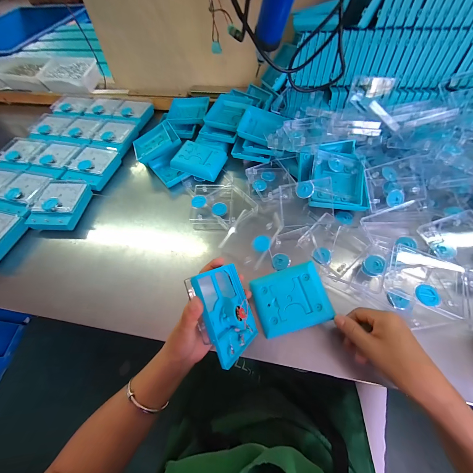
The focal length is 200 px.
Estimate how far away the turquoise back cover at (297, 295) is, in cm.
32.0
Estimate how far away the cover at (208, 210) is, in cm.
44.8
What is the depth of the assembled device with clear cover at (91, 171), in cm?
51.4
